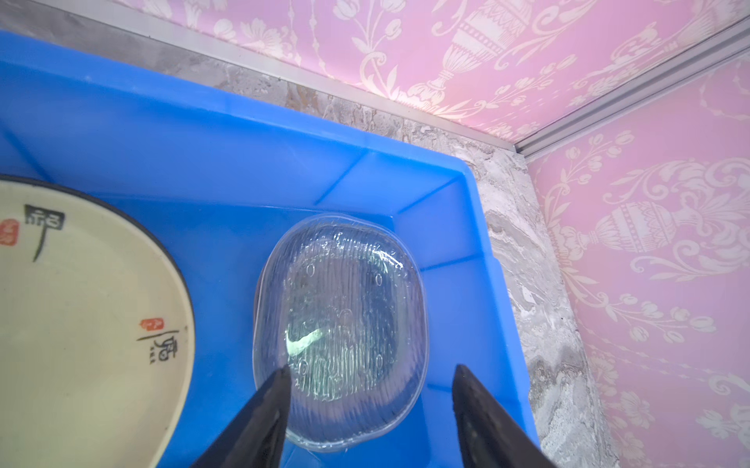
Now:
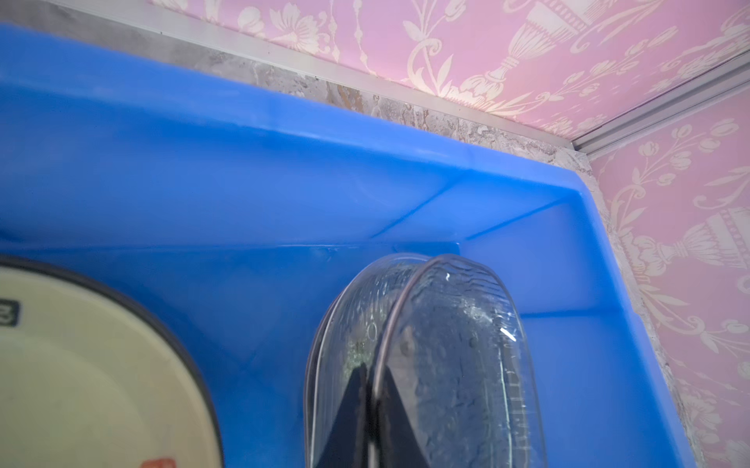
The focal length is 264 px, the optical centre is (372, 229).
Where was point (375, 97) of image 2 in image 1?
[329, 97]
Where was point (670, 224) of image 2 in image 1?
[586, 216]
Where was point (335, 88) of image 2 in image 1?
[295, 88]
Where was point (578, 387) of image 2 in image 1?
[460, 313]
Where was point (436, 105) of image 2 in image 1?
[386, 106]
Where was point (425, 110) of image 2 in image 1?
[374, 110]
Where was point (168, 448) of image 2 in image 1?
[159, 311]
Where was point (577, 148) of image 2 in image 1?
[518, 150]
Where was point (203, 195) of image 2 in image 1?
[184, 154]
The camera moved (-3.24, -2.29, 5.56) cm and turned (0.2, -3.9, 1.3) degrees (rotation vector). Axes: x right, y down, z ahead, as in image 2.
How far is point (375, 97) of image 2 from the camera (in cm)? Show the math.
Match in image 1: (329, 97)
Lens distortion: small, but non-square pixels can throw off triangulation
Depth ~ 23.3 cm
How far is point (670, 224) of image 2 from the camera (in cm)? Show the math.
Match in image 1: (586, 216)
Lens distortion: small
Corrected for the turn = (586, 216) rotated by (-0.2, 3.9, -1.3) degrees = (617, 211)
Parallax in x = 617 - 670 = -53 px
Pixels from centre = 617 - 372 = 245 px
Depth = (focal length * move right - pixels from centre * move ahead) / parallax = (264 * (-3.24) - 245 * 5.56) / (-53) = (-855.36 - 1362.2) / (-53) = -2217.56 / (-53) = 41.8 cm
